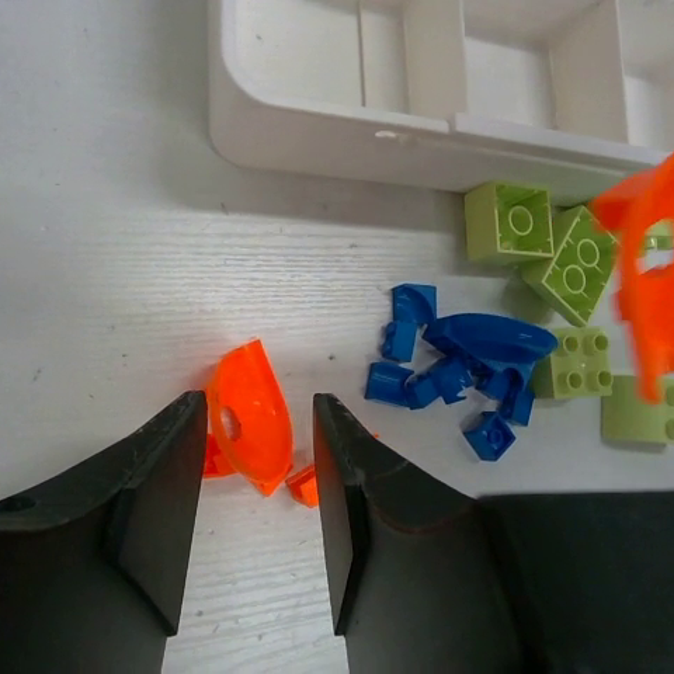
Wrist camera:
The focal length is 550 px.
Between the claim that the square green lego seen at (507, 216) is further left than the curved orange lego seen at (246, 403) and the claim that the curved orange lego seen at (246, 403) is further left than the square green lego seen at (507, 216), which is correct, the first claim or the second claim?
The second claim
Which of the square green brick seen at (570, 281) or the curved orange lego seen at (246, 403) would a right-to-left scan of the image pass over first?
The square green brick
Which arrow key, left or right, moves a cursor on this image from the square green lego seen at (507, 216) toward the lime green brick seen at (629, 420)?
Right
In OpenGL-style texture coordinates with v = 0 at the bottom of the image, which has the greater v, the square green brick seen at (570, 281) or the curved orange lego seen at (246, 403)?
The square green brick
